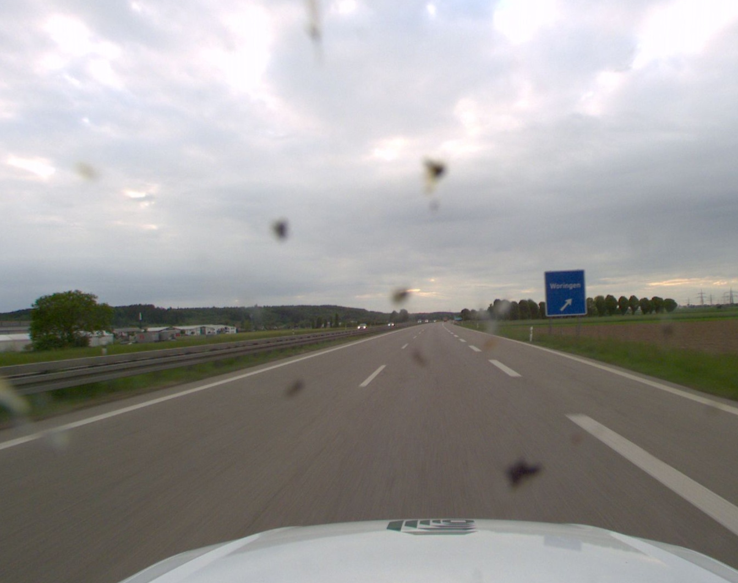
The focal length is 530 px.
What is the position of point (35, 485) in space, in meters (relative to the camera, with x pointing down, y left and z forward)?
(1.87, 3.20, 5.48)

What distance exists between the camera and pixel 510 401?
9630 mm

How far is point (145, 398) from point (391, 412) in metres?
5.97

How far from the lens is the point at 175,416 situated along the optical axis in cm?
940

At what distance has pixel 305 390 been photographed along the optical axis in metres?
12.3

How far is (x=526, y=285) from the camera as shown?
36421 mm

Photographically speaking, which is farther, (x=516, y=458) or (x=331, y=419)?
(x=331, y=419)

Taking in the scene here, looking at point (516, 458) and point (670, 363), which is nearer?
point (516, 458)

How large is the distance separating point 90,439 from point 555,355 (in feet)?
59.4

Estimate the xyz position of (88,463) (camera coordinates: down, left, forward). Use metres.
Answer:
(1.94, 3.15, 6.37)

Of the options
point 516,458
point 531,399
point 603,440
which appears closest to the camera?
point 516,458

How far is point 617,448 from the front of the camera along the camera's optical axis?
594cm

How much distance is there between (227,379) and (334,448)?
967cm

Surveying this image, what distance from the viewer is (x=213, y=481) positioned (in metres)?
5.35

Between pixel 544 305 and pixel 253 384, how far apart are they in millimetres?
26596

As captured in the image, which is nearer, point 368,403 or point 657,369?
point 368,403

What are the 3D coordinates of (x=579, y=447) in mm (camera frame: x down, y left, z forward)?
(1815, -2491, 5977)

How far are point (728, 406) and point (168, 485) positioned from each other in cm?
866

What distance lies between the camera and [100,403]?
440 inches

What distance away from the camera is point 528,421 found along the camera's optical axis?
25.2 feet

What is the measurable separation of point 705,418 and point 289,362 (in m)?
16.4

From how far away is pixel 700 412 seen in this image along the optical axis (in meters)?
7.92

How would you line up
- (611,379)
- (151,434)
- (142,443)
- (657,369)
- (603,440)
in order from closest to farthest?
1. (603,440)
2. (142,443)
3. (151,434)
4. (611,379)
5. (657,369)
